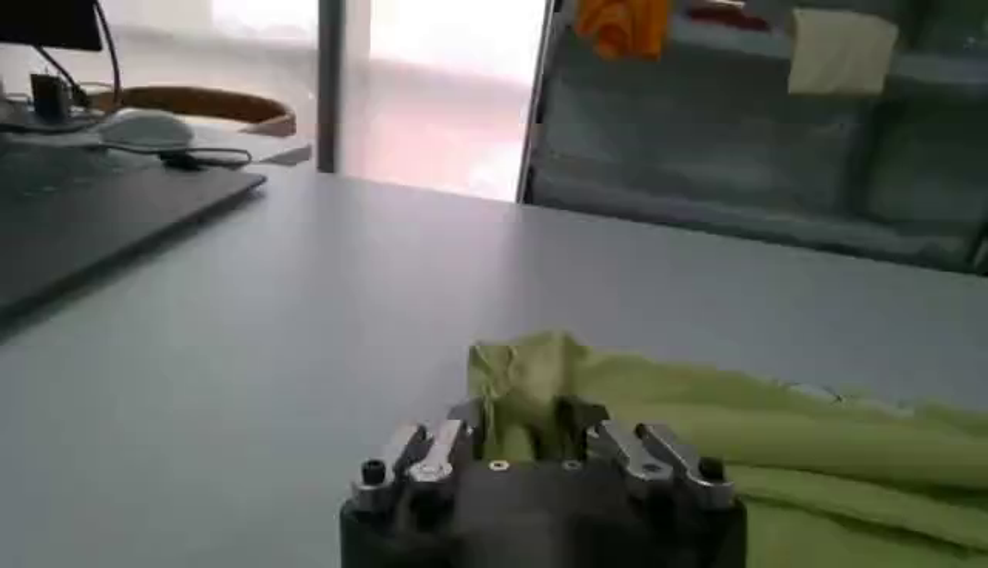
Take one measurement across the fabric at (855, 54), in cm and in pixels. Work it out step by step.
Physical span ~ 19.4 cm
Edge pixels: (796, 50), (891, 57)
Span in pixels = sqrt((891 - 796)**2 + (57 - 50)**2) = 95 px
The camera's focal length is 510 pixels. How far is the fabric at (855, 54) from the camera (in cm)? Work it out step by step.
Depth = focal length * physical span / span in pixels = 510 * 19.4 / 95 = 104.1 cm
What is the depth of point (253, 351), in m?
0.253
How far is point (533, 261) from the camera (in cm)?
44.1
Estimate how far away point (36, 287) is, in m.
0.255
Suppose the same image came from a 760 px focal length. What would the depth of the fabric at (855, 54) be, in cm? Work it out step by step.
Depth = focal length * physical span / span in pixels = 760 * 19.4 / 95 = 155.2 cm
